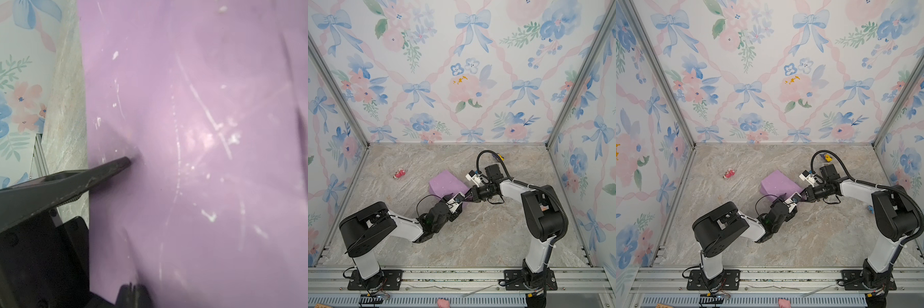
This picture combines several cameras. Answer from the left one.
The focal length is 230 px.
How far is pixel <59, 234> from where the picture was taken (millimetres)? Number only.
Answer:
148
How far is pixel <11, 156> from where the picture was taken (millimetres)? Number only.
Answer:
672
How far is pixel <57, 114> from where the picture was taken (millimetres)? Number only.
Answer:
499
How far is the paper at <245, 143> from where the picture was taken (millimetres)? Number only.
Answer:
57
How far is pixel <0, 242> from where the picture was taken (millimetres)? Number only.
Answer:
112
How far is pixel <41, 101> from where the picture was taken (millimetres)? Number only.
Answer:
639
